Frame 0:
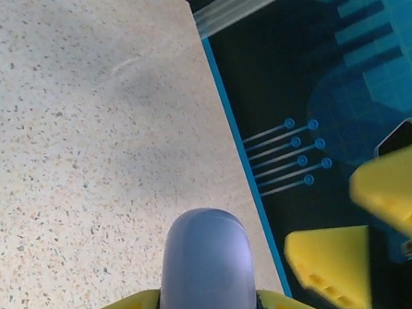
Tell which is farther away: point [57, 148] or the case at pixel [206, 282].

point [57, 148]

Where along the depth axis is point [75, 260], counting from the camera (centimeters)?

24.7

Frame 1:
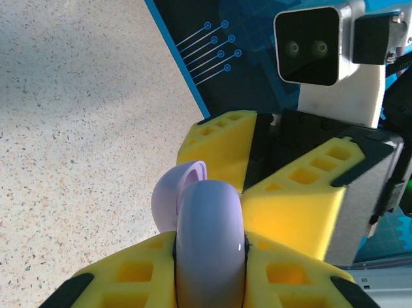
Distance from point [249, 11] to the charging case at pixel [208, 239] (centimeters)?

62.5

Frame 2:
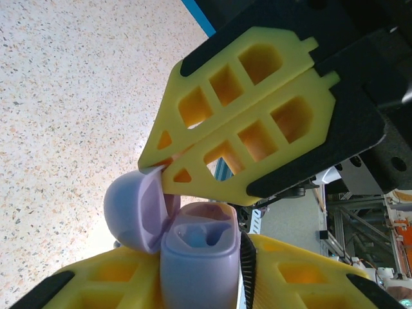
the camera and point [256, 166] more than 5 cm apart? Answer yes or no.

Yes.

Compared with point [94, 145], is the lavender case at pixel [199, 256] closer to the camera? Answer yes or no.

Yes.

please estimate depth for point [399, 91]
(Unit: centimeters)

6.1

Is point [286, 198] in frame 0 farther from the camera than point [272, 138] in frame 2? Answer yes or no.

Yes.

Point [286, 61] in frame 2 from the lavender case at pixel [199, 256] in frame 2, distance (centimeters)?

5.5

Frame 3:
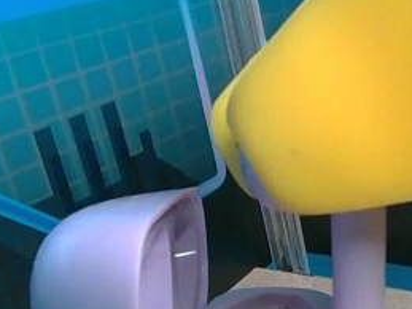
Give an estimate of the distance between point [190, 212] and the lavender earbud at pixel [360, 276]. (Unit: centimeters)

2.4

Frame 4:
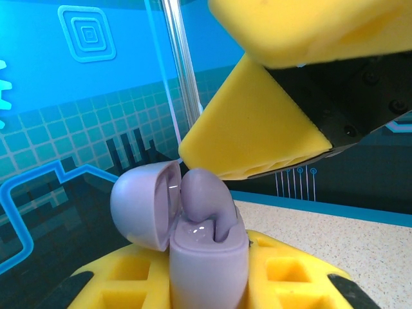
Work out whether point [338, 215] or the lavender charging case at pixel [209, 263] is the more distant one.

point [338, 215]

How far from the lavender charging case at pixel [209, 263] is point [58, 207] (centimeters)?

56.5

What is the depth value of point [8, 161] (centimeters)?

45.0

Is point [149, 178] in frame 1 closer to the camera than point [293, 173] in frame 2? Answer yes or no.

No.

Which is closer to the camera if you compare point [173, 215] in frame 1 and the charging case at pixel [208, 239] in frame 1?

charging case at pixel [208, 239] in frame 1

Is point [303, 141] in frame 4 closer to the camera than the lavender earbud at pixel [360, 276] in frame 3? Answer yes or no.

No.

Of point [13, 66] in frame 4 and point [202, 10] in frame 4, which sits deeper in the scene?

point [202, 10] in frame 4

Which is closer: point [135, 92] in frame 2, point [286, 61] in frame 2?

point [286, 61] in frame 2

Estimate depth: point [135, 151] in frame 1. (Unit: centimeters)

37.1

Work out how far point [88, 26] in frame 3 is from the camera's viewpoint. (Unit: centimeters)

66.9

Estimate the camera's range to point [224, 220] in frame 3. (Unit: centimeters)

83.2

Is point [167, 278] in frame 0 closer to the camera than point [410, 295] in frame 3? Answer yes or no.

Yes.

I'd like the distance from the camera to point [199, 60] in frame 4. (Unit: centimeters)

76.7

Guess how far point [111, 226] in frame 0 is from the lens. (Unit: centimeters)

29.3

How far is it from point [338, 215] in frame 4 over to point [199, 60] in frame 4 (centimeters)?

58.5

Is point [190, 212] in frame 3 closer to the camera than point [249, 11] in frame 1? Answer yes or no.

Yes.

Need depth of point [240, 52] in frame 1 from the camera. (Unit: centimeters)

61.4

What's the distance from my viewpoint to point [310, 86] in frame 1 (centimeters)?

16.9

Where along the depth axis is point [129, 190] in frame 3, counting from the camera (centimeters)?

71.3

